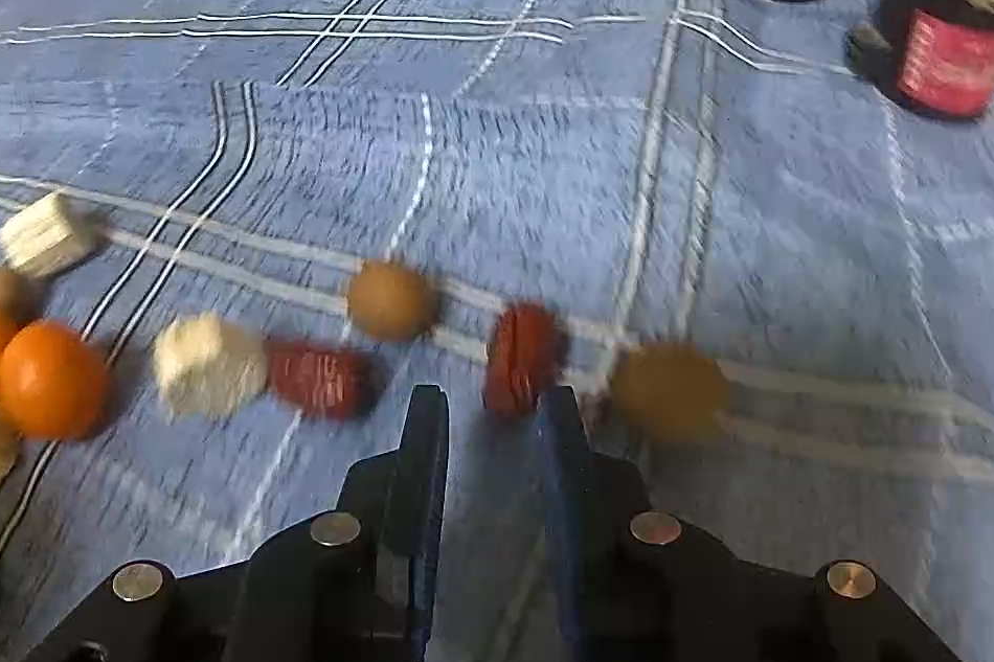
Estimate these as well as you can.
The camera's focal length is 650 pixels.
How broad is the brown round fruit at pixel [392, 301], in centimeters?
~2.3 cm
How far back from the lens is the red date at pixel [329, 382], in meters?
~0.145 m
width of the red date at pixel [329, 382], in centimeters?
~1.7 cm
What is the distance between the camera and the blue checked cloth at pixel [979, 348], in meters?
~0.132 m
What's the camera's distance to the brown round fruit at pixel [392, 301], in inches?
~6.3 in
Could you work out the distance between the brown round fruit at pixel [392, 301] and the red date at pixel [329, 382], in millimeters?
~27 mm
